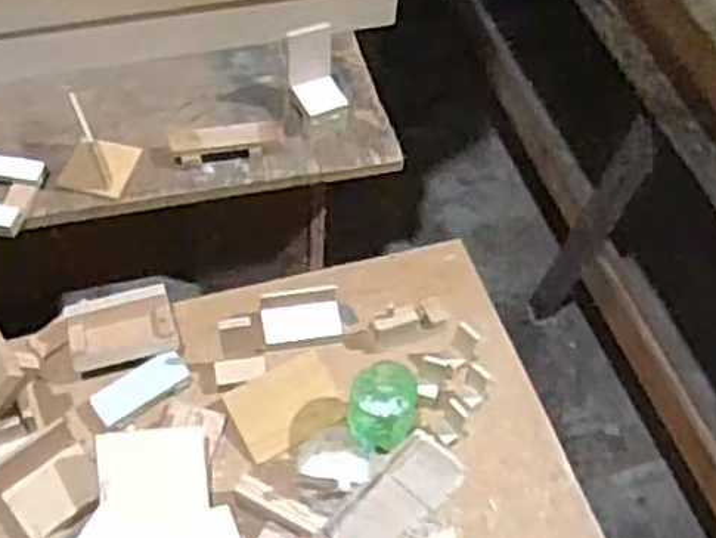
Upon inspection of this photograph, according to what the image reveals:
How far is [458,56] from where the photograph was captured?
2109 mm

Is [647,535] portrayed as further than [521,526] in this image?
Yes

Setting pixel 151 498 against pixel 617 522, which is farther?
pixel 617 522

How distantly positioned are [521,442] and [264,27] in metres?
0.59

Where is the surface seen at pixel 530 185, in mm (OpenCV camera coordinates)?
(377, -182, 1900)

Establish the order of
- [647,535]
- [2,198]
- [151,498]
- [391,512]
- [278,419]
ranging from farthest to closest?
[647,535] → [2,198] → [278,419] → [151,498] → [391,512]

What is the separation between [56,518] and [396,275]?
394 mm

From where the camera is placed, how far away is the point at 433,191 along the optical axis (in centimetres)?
196.2

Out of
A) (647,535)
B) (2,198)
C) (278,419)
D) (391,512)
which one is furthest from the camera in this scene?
(647,535)

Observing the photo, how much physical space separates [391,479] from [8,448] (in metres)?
0.45

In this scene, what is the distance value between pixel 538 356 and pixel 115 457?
50.23 inches

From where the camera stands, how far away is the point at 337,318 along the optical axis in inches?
32.00

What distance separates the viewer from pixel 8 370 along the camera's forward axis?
634mm

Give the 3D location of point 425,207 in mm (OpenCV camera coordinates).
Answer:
(152, -137, 1938)

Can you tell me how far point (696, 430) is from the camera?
140.6 cm

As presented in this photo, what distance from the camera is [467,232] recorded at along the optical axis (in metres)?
1.90

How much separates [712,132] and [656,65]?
0.17 metres

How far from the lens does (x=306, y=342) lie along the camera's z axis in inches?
31.58

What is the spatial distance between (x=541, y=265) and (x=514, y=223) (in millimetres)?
112

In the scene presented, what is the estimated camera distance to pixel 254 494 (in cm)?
67.1

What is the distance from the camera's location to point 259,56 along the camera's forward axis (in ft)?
3.38

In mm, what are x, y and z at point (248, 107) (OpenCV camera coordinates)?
(-125, -183, 965)

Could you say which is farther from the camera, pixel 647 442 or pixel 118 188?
pixel 647 442
